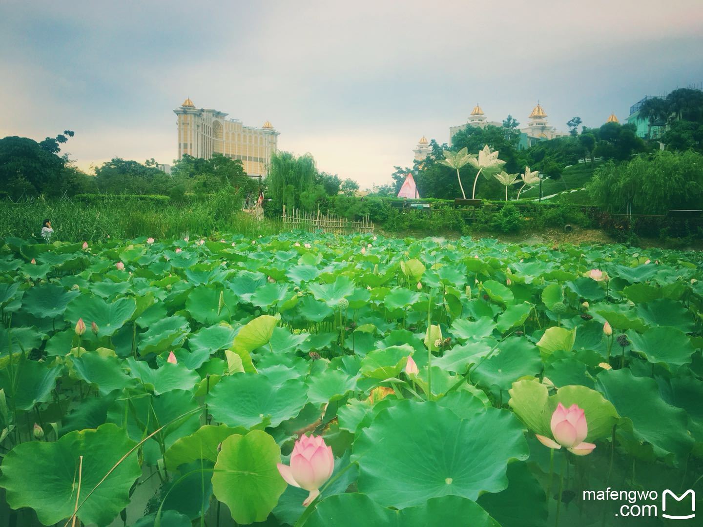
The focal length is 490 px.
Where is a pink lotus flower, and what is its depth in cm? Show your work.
Location: (308, 466)
Edge pixels: (303, 504), (317, 435)
Apparent size = sqrt((317 - 303)**2 + (504 - 435)**2) = 70 px
True size ~ 18.4 cm
Distance from the camera = focal length * true size / apparent size = 490 * 18.4 / 70 = 128.8 cm
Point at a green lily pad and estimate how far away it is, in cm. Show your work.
Location: (436, 453)
Edge pixels: (357, 460), (526, 443)
Apparent size = sqrt((526 - 357)**2 + (460 - 443)**2) = 170 px
True size ~ 46.0 cm
Distance from the camera = focal length * true size / apparent size = 490 * 46.0 / 170 = 132.6 cm
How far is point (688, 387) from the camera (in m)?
1.527
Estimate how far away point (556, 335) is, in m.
1.677
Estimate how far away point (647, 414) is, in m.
1.455
